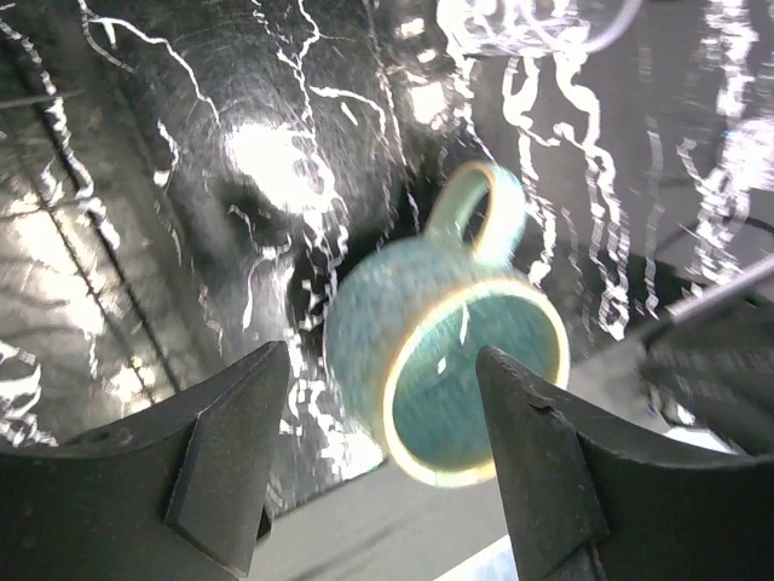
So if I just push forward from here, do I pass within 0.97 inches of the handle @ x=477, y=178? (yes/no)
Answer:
No.
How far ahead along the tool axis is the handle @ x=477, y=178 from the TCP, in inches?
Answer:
About 3.7 inches.
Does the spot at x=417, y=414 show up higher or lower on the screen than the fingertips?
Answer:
Lower.
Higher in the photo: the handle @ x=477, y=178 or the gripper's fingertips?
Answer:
The handle @ x=477, y=178.
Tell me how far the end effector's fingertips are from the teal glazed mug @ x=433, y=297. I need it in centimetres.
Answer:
roughly 4.2 centimetres
